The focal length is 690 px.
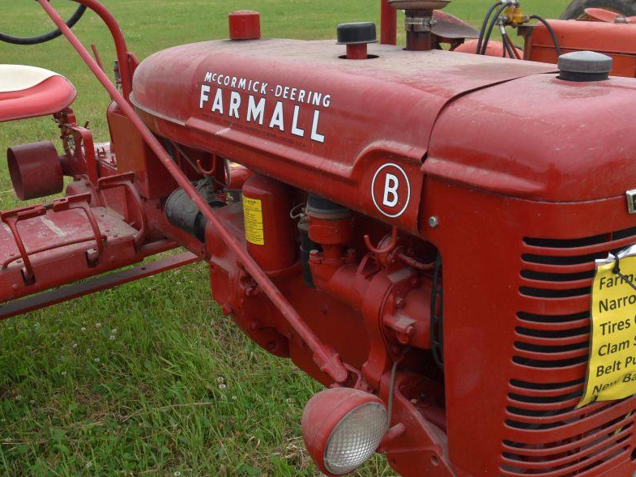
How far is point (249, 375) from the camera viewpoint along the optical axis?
9.39 ft

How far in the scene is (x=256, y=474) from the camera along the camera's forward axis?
2.37 meters

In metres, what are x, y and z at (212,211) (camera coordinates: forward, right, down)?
(2.16, -0.33, -0.08)

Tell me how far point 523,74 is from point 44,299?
6.92ft

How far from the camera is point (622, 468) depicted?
156 centimetres

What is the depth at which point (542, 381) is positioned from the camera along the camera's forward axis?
4.42 feet

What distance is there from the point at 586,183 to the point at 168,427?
76.4 inches

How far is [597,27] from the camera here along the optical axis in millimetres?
3752

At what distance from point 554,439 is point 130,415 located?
1.78 m

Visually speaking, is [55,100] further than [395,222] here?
Yes

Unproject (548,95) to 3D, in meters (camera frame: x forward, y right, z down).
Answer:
(1.36, 0.46, -0.28)

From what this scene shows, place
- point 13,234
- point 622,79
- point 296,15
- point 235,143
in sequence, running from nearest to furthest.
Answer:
point 622,79 < point 235,143 < point 13,234 < point 296,15

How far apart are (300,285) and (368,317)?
511mm

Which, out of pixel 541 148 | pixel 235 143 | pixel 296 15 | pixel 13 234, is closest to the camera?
pixel 541 148

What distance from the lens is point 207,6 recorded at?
969 inches

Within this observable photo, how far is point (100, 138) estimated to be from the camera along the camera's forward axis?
6275 millimetres

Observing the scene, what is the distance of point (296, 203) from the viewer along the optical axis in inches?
80.3

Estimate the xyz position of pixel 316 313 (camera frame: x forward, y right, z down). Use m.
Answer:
(2.14, 0.00, 0.23)

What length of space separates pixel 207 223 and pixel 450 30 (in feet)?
5.30

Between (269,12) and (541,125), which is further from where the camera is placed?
(269,12)

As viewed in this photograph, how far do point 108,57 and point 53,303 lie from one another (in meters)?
10.00

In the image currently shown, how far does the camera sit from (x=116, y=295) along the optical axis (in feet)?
11.8

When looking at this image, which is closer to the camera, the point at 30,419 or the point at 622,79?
the point at 622,79
